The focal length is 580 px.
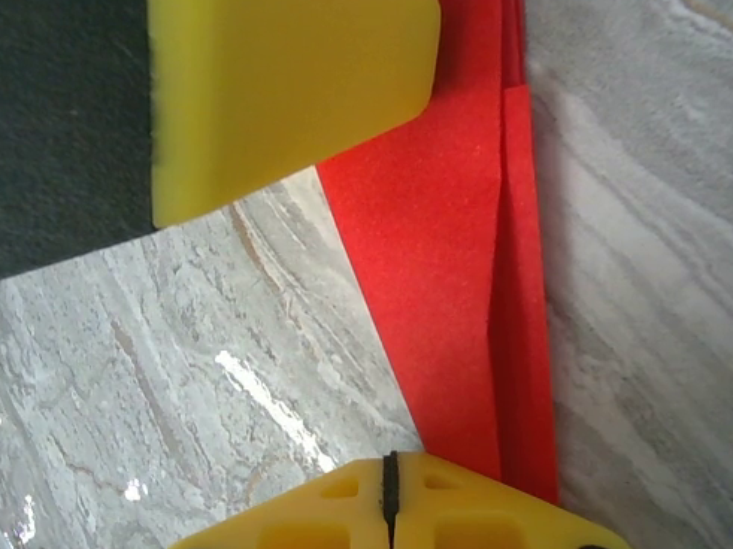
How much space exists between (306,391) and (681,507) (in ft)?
0.212

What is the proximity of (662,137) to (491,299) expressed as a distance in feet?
0.098

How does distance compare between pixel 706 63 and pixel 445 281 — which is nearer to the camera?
pixel 706 63

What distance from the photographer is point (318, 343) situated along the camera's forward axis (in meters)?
0.107

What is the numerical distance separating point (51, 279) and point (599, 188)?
15.5 centimetres

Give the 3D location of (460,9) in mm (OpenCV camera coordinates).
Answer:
(13, -35, 77)

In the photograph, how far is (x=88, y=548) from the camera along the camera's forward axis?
183 mm

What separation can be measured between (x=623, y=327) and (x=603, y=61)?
0.033 m

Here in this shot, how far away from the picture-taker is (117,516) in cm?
16.8

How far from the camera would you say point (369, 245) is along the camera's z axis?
94mm

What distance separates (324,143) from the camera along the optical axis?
0.063m

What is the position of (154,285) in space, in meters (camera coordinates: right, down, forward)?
(-0.049, 0.003, 0.138)

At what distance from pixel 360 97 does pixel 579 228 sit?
0.033 meters

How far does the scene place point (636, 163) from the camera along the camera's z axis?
0.069 metres

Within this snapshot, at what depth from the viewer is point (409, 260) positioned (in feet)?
0.293

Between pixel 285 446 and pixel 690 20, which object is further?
pixel 285 446

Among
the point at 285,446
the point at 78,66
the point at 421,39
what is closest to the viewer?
the point at 78,66

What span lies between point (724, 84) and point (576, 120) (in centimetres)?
1.7

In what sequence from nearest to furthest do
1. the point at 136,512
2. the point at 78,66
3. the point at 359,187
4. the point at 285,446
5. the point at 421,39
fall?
the point at 78,66 < the point at 421,39 < the point at 359,187 < the point at 285,446 < the point at 136,512

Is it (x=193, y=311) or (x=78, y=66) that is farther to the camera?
(x=193, y=311)

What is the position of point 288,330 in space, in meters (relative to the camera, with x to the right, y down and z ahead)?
(-0.015, 0.011, 0.112)

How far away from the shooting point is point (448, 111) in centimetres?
8.0

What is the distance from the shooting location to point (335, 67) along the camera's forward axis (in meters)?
0.060
